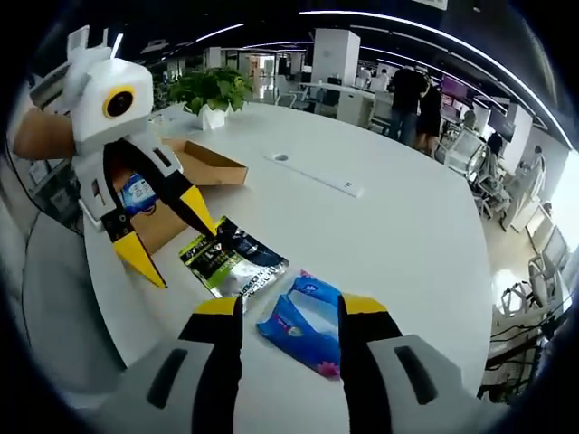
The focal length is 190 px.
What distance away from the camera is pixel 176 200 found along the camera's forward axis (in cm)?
13.8

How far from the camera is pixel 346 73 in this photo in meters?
3.99

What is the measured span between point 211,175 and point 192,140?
0.47 m

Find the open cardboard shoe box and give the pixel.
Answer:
(194, 167)

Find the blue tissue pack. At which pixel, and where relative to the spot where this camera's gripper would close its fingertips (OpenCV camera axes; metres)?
(303,321), offset (0.003, 0.058, 0.050)

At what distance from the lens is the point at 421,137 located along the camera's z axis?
2.01 metres

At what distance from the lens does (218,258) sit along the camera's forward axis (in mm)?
292

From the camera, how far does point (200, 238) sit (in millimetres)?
317

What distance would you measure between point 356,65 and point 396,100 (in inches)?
141.11

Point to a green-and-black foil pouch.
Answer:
[231,258]

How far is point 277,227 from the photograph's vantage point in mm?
354

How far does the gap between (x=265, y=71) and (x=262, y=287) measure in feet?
21.85

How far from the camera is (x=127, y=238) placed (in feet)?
0.33

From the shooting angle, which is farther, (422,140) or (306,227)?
(422,140)

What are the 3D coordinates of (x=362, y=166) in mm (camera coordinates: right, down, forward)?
(227, -147, 553)

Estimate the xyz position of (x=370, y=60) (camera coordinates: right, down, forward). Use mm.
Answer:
(2479, -4721, 4025)

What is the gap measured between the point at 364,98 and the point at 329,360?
317.0 cm

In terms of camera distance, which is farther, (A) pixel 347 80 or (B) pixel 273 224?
(A) pixel 347 80

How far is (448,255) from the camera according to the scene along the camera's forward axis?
310 millimetres

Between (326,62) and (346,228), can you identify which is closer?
(346,228)

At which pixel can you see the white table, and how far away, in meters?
(398,226), 0.371 meters
